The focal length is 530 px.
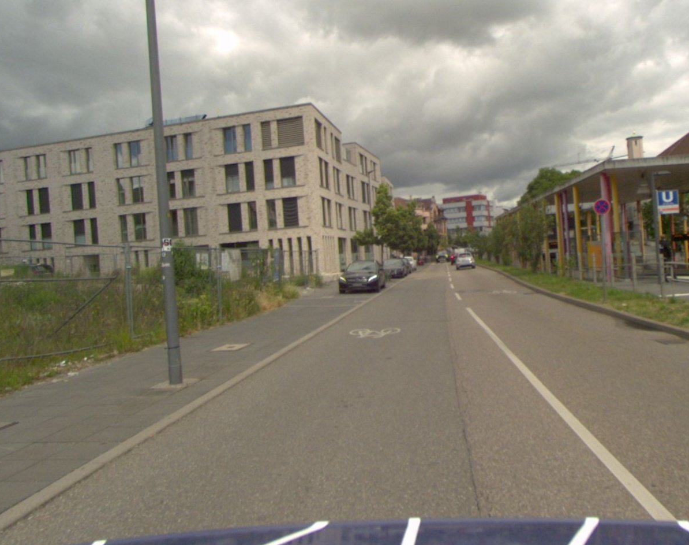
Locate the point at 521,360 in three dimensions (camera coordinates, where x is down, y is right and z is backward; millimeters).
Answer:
(1429, 2911, -8226)

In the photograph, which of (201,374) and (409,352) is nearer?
(201,374)

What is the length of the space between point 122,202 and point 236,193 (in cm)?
1219

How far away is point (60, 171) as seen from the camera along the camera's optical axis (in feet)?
177

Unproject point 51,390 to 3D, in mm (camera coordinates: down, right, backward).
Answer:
(1627, -3971, -8013)

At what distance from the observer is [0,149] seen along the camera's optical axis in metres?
56.4

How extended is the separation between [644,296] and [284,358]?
11.9m

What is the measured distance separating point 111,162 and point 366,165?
26377 mm

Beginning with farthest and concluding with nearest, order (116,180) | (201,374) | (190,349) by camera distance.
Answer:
(116,180)
(190,349)
(201,374)

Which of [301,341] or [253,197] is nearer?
[301,341]

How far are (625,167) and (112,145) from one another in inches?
1785

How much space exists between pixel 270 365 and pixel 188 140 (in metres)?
44.0

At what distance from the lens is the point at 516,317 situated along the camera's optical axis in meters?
13.6

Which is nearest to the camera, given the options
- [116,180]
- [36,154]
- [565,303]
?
[565,303]

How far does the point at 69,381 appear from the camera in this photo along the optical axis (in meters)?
8.55

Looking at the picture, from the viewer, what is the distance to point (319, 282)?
96.5ft

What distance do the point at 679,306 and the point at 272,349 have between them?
9393mm

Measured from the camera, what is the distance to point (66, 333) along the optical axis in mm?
10577

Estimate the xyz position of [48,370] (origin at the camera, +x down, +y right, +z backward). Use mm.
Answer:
(1508, -4523, -9025)

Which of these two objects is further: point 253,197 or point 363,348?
point 253,197

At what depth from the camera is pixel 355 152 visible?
59.3 metres

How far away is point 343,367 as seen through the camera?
8.33 metres

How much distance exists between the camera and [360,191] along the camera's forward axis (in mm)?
59246
